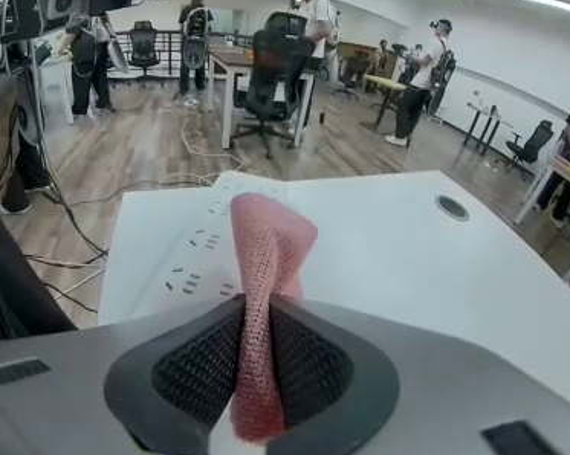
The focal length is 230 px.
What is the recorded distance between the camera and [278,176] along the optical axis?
5.875 ft

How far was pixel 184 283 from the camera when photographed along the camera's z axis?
0.538ft

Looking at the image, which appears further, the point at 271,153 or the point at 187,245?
the point at 271,153

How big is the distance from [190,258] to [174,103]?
336.7 cm

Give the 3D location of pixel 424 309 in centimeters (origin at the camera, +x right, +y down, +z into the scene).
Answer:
(13.9, 8.6, 22.1)

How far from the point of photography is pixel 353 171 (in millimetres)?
2081

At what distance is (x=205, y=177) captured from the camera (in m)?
1.609

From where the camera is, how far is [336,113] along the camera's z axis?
3.443m

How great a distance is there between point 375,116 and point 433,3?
11.954 ft

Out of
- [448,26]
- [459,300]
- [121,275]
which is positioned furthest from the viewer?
[448,26]

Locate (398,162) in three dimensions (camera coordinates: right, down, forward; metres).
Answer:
(1.298, -0.696, 2.459)

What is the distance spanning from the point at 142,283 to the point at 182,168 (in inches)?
65.83

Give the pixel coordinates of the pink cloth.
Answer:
[272, 234]

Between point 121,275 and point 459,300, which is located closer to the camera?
point 121,275

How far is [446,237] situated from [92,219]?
157.7 cm

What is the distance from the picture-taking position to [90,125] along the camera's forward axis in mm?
1885

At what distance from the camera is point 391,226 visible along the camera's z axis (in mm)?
303

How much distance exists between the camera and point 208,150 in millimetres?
1897
